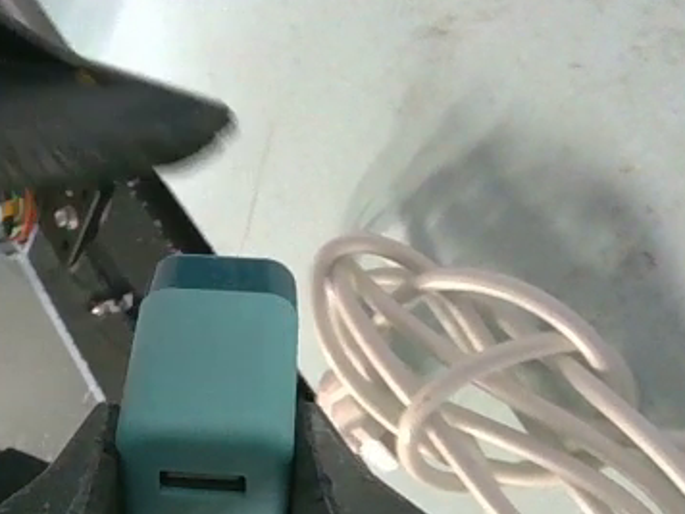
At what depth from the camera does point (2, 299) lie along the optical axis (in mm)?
549

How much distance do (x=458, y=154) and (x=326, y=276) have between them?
64mm

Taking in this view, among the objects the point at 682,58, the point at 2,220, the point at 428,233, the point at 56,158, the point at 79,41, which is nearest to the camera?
the point at 56,158

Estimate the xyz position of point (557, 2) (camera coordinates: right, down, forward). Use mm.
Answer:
(64, -77, 272)

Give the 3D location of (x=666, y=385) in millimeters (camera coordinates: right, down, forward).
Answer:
(96, 39, 263)

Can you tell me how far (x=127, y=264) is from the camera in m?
0.442

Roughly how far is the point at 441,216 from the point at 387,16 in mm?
76

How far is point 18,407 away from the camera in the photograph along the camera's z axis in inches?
21.91

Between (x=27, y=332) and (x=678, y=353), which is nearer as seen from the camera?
(x=678, y=353)

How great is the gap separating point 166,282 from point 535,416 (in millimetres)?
157

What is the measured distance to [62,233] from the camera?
469mm

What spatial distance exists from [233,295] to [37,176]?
43 mm

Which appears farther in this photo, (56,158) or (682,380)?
(682,380)

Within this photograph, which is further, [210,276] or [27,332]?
[27,332]

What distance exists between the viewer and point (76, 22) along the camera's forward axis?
451mm

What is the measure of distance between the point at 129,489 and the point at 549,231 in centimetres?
19.7

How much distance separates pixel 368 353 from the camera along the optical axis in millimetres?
271

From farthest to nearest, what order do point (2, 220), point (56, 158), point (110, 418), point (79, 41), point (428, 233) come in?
point (2, 220) > point (79, 41) > point (428, 233) > point (110, 418) > point (56, 158)

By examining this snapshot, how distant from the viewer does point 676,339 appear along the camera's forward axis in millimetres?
259

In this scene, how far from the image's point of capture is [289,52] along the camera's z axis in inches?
13.70

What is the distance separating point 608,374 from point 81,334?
324 millimetres

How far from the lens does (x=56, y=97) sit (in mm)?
109

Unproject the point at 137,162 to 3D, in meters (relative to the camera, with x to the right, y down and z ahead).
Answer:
(-0.027, -0.012, 0.106)
